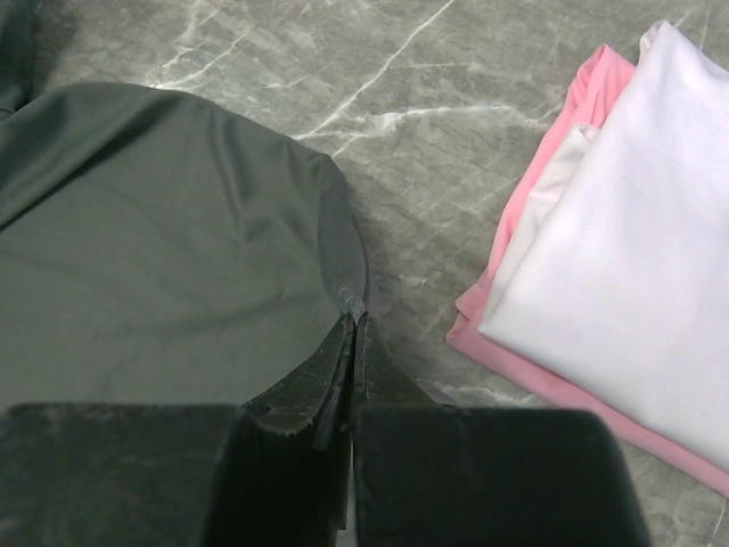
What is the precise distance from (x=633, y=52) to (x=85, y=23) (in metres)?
0.356

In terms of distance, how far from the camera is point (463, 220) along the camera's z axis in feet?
0.949

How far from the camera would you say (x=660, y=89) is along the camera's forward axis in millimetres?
253

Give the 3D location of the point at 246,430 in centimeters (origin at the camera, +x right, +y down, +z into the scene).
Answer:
(-1.0, 1.3, 3.7)

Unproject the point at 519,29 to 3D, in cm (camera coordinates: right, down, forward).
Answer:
(9.5, -15.7, 28.9)

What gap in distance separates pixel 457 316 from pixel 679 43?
205 mm

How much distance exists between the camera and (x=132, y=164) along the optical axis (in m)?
0.285

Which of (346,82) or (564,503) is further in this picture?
(346,82)

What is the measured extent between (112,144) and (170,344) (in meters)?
0.134

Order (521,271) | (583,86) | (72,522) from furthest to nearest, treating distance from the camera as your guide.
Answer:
(583,86), (521,271), (72,522)

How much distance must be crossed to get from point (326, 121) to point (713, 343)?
0.853 feet

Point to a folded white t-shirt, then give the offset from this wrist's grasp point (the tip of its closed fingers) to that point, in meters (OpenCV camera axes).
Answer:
(621, 251), offset (0.139, -0.029, 0.091)

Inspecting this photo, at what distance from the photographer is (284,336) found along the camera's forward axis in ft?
0.941

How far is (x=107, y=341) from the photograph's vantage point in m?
0.286

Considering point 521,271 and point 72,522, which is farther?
point 521,271

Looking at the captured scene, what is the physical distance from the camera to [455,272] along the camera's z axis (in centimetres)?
28.9

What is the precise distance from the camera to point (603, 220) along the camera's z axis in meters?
0.241

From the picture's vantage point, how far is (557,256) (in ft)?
0.783
